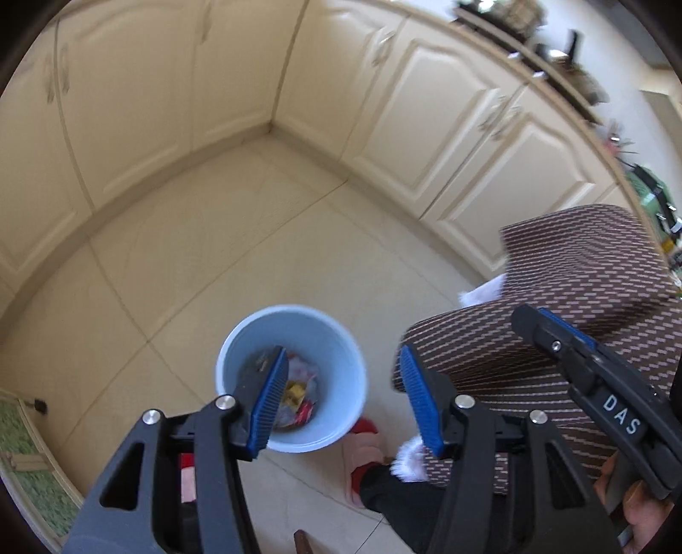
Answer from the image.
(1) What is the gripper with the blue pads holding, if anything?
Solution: Nothing clearly visible
(2) How far is the tiled floor at <213, 256> from me, looking through this camera? Give it in centimetres.
Solution: 71.5
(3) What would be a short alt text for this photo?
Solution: A wrist-camera view of a kitchen with cream cabinets, a tiled floor and a light blue bin.
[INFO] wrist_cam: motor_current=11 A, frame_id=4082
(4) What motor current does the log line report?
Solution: 11 A
(5) Camera-wise, the pale blue bin at <354, 367> or point <157, 230>, which is closer?
Solution: pale blue bin at <354, 367>
(6) Need depth of point <186, 90> from the camera. Give it in centimetres.
Solution: 54.0
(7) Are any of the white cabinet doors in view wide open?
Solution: No
(8) How far does the camera sit from point <254, 245>? Give it in centimetres.
Solution: 78.1
